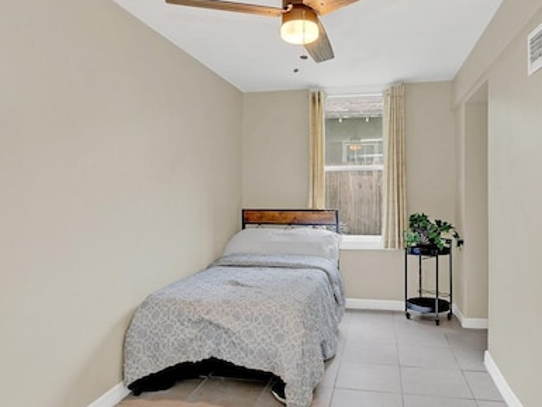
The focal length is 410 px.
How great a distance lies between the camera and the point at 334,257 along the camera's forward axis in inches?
167

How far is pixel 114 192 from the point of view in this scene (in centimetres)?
263

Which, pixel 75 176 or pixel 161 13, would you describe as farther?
pixel 161 13

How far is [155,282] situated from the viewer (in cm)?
309

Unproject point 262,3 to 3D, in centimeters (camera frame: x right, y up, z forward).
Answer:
(-5, 126, 254)

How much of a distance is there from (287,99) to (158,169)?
7.31 feet

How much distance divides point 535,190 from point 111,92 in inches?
98.0

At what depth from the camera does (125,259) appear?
275 cm

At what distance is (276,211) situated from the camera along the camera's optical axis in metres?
4.83

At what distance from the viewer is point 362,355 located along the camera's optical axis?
3.33m

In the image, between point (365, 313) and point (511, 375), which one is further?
point (365, 313)

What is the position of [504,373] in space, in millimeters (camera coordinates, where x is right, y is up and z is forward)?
(1531, -1109, 2624)

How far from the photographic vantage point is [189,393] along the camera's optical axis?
2808mm

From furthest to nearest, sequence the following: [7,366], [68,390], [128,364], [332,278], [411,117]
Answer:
[411,117]
[332,278]
[128,364]
[68,390]
[7,366]

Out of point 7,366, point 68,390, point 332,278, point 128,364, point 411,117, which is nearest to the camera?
point 7,366

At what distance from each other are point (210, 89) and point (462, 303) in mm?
3283

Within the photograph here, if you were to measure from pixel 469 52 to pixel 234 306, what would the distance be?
9.38ft

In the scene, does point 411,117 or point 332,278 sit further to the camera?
point 411,117

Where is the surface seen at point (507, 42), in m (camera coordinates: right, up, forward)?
(1.44, 0.98, 2.38)

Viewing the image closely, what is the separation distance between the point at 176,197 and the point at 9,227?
1541 mm

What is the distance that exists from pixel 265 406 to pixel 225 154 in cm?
261

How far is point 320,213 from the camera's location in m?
4.67

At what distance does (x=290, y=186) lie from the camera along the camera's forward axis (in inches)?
191
